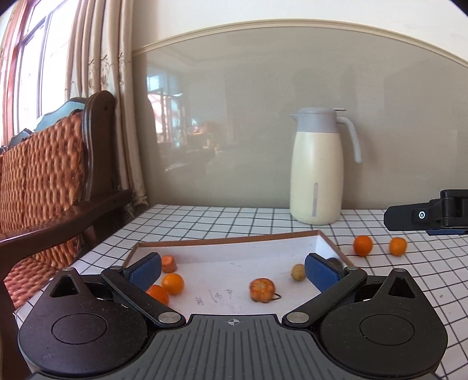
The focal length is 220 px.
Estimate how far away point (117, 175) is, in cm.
67.6
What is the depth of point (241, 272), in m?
0.35
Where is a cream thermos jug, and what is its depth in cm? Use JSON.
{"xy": [317, 166], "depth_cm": 46.0}
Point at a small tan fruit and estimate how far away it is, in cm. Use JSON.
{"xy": [298, 271], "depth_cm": 31.6}
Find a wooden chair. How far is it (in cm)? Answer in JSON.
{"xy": [52, 181], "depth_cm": 56.4}
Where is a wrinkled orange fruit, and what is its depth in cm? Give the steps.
Position in the image: (262, 289)
Endpoints: (249, 295), (274, 285)
Apparent span = √((274 - 249)² + (295 - 285)²) = 27 px
True span ≈ 3.7 cm
Distance from the camera = focal length · true span / apparent span = 220 · 3.7 / 27 = 30.1 cm
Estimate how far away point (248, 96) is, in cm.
58.1
